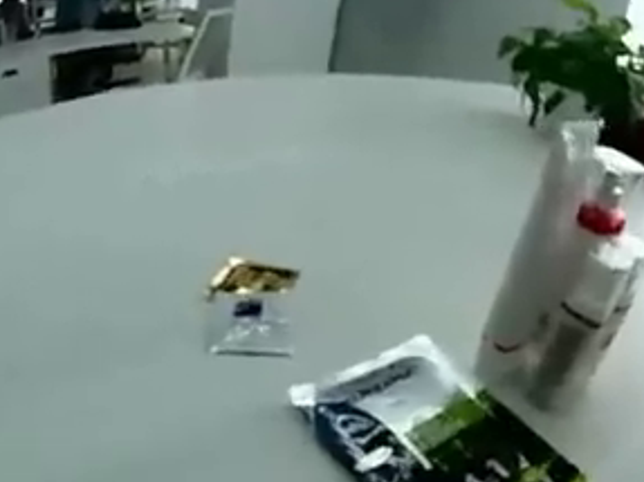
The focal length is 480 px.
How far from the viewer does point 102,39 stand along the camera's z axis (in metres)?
2.24

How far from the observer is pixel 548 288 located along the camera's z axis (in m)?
0.26

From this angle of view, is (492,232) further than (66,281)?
Yes

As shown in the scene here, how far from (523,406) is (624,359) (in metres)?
0.13

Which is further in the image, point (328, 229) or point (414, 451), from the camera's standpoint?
point (328, 229)

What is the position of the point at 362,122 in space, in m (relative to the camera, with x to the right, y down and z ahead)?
(0.068, -0.219, 0.853)

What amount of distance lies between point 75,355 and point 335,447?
200mm

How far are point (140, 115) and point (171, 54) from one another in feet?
9.19

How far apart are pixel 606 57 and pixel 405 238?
0.72m

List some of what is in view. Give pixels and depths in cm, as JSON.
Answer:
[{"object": "small gold-topped packet", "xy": [245, 303], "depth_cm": 36.8}, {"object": "potted plant", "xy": [586, 63], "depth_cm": 83.4}, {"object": "flat dark-and-green sachet", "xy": [438, 462], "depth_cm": 24.4}]

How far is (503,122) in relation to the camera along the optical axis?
1.03 metres

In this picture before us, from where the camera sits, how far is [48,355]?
0.30 m

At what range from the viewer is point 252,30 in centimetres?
270.3

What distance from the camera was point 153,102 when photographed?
915 mm

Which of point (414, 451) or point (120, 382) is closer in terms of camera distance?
point (414, 451)

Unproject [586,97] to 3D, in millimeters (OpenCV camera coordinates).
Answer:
(532, -324, 853)

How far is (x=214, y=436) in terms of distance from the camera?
25.8 centimetres

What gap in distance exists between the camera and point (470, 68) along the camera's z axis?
2849mm
